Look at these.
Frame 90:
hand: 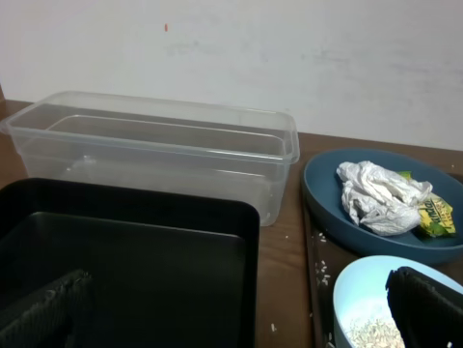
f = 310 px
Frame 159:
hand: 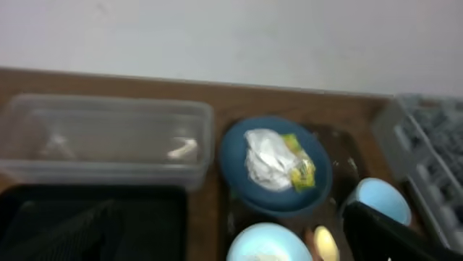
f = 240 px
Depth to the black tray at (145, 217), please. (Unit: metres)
0.375 metres.
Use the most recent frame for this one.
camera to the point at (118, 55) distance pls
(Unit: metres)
0.535 metres.
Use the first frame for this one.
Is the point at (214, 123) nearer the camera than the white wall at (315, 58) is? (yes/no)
Yes.
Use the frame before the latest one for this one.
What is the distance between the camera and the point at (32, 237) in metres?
0.325 metres.
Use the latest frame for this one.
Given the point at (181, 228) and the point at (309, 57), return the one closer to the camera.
The point at (181, 228).
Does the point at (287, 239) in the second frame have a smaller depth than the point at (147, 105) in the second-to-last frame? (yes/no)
Yes.
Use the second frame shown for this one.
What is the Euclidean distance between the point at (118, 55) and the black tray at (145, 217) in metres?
0.370 metres.
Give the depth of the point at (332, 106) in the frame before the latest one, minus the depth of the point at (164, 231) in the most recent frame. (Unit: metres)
0.213 metres.
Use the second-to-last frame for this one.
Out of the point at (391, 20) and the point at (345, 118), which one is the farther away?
The point at (345, 118).
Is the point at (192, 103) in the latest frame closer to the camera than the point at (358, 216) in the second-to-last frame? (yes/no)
No.
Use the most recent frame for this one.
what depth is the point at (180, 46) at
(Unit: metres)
0.523 metres.
